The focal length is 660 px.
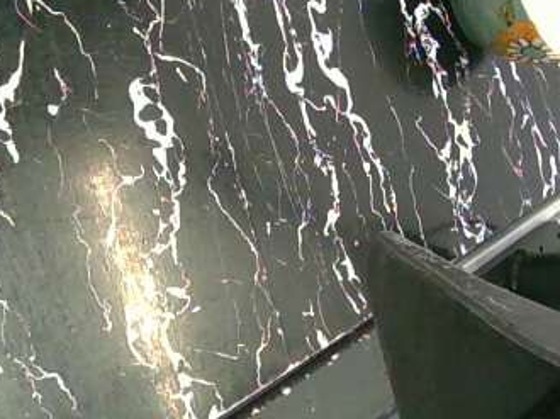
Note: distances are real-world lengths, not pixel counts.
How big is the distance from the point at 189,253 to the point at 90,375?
0.090 m

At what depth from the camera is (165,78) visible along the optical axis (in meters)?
0.388

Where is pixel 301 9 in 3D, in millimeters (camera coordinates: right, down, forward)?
(15, -146, 479)

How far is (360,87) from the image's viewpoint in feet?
1.697

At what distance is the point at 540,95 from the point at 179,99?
47.1cm

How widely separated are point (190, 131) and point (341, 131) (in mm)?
140

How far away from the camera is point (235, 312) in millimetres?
410

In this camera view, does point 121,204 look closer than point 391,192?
Yes

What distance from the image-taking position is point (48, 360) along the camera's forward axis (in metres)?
0.323

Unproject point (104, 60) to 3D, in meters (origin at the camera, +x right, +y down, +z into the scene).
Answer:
(-0.099, -0.084, 0.359)

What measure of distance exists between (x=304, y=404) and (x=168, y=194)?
16.6 centimetres

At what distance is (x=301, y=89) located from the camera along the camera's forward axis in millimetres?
471

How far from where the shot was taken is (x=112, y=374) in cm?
34.8

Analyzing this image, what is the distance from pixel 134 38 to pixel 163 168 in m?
0.079

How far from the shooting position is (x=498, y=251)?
2.047ft

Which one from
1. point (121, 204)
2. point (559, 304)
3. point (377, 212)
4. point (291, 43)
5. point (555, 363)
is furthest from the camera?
point (559, 304)

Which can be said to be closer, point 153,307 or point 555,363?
point 555,363

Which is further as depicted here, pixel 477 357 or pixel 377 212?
pixel 377 212

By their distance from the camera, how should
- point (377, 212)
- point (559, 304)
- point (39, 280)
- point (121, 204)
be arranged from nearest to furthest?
1. point (39, 280)
2. point (121, 204)
3. point (377, 212)
4. point (559, 304)

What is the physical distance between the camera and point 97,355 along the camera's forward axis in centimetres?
34.2

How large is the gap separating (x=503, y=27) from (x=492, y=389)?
537mm

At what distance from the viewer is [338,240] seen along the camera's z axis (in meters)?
0.483

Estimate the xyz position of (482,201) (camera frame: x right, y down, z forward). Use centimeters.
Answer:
(17.8, -0.9, 62.3)
